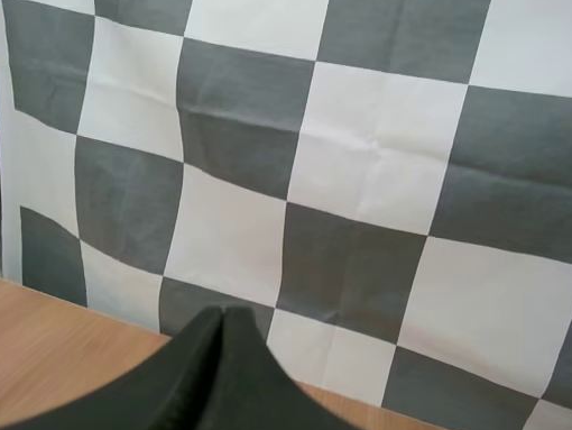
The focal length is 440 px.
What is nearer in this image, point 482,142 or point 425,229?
point 482,142

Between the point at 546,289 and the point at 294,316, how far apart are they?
0.928ft

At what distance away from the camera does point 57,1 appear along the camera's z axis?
54.0cm

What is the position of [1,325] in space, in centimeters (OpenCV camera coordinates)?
(-37.2, 14.4, 55.7)

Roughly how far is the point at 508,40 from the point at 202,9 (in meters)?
0.317

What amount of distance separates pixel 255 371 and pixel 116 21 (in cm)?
54.8

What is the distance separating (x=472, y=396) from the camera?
0.505m

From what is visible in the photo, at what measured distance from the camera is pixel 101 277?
629mm

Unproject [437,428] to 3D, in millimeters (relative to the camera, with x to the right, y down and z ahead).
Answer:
(180, 253, 522)

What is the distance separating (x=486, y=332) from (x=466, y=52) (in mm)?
293

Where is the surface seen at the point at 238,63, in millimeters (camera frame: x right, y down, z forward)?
(-53, -169, 478)

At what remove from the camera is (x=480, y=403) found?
50.4cm

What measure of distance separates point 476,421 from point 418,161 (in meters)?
0.316

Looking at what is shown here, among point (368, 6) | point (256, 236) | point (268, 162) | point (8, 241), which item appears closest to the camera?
point (368, 6)

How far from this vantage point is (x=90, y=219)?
60.9 centimetres

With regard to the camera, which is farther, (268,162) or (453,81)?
(268,162)

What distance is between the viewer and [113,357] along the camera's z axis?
0.539 m

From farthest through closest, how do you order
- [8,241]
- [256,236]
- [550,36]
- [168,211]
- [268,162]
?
1. [8,241]
2. [168,211]
3. [256,236]
4. [268,162]
5. [550,36]

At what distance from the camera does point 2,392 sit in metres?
0.460

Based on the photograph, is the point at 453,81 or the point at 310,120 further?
the point at 310,120

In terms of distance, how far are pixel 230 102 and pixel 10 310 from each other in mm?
418

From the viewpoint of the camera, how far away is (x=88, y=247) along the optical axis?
626 millimetres

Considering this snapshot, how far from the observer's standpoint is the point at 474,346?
0.485 metres
